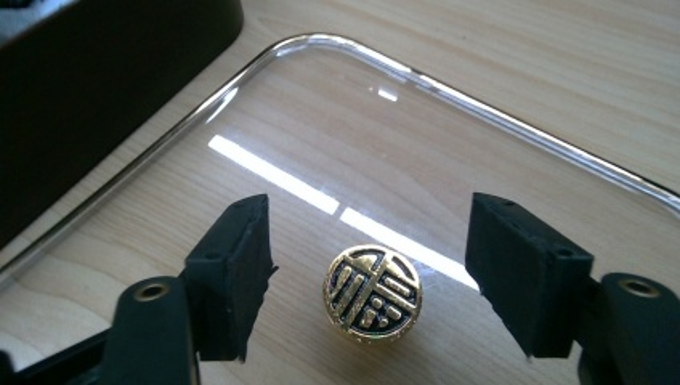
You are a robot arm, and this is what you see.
The distance between the lens and point (x=141, y=60) is 16.5 cm.
From the camera, point (x=661, y=185) is more distant than point (x=105, y=254) by 2.3 cm.
Relative to the camera, point (x=90, y=226) sits at a depth of 15.4 cm.
The photo places point (x=61, y=315) at a depth of 13.6 cm.
The direct distance between point (x=105, y=254) and point (x=635, y=113) works out to 28.0 cm.
